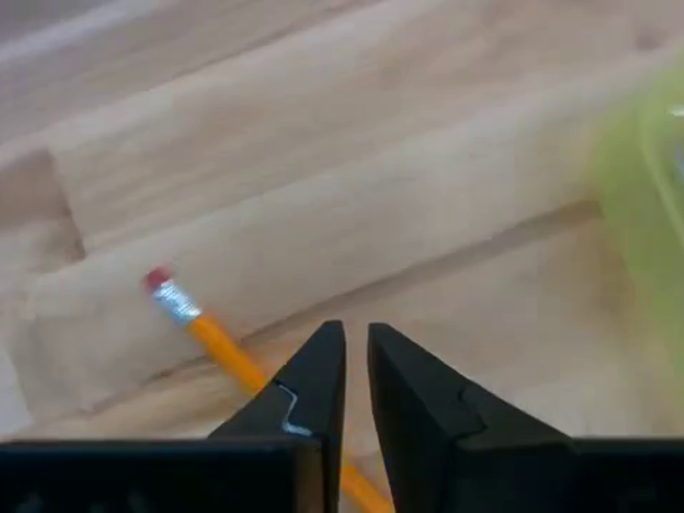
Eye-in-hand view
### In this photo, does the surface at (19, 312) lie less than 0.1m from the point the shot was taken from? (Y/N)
N

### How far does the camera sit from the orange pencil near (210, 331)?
Approximately 0.141m

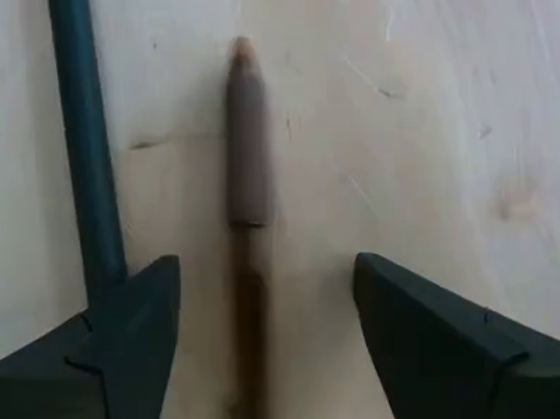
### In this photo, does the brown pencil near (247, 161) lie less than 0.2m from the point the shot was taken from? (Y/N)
Y

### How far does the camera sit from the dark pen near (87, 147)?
Approximately 0.112m

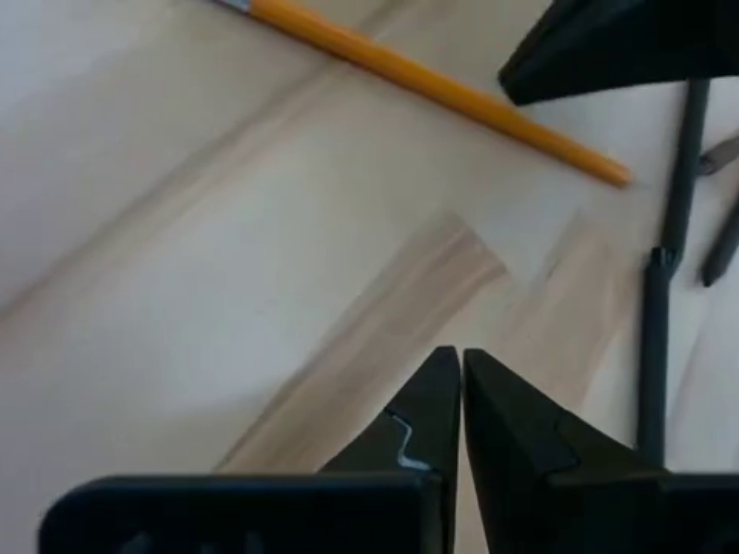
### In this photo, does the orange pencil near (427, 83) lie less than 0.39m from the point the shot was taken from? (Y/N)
Y

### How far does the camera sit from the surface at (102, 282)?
Approximately 0.116m

